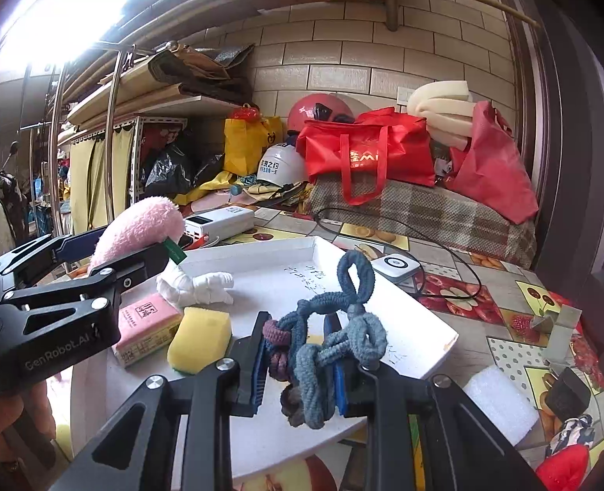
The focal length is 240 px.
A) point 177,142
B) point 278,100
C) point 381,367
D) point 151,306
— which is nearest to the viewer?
point 381,367

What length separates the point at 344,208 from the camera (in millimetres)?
680

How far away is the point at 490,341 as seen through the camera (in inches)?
8.58

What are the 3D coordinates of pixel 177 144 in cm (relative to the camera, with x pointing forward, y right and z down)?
(87.5, -53.1, -44.4)

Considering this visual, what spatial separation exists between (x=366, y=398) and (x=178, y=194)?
3.569ft

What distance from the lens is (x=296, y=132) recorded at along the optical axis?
771 mm

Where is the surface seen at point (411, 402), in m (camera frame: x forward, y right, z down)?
(0.060, 0.036, 0.051)

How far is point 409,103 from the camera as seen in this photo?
60.7cm

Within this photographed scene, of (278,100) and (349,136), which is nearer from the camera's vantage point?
(349,136)

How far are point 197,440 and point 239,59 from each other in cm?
123.9

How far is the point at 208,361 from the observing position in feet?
0.48

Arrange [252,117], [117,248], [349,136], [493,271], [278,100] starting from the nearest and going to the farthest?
1. [117,248]
2. [493,271]
3. [349,136]
4. [252,117]
5. [278,100]

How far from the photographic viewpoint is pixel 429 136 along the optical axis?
0.63 m

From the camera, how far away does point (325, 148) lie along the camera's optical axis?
637 mm

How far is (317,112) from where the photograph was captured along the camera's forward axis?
27.80 inches

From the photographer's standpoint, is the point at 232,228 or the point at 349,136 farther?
the point at 349,136

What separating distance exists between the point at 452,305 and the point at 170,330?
35.2 cm

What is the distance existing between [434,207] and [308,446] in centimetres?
64.2

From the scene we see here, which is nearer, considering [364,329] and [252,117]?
[364,329]

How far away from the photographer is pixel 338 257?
12.50 inches

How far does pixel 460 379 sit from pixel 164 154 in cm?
111.3

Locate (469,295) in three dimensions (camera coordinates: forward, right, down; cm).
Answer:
(31.7, 27.5, 7.8)

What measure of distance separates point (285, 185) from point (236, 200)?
0.563ft
